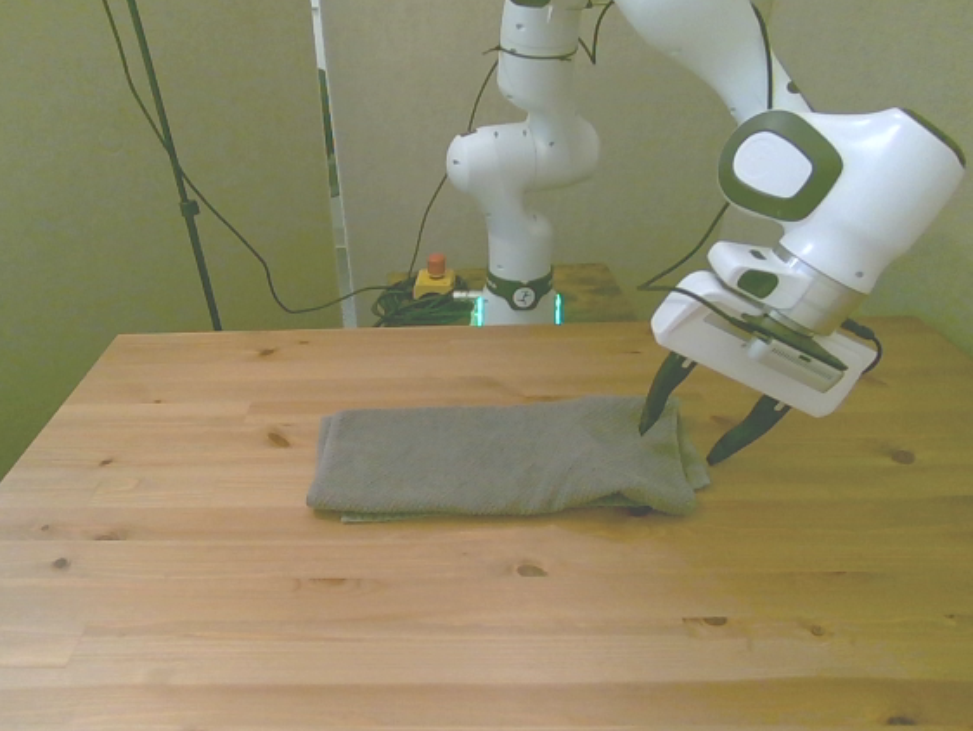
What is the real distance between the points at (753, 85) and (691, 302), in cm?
27.3
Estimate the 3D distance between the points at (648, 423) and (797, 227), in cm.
22.5
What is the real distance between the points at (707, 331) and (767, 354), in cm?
6.2
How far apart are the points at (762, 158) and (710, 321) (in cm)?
14.6
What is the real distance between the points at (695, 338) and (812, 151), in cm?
18.0
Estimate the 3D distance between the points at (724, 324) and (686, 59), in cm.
29.8
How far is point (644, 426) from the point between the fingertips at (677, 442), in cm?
4.8
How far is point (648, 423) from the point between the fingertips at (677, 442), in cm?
4.8
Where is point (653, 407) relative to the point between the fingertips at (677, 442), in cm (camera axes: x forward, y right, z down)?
-3.1, -3.6, -3.8
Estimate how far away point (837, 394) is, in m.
0.648
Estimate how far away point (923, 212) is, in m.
0.537
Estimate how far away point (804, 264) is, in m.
0.579
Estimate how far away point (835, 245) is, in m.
0.565
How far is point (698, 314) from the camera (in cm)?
62.2
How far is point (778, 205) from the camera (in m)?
0.585
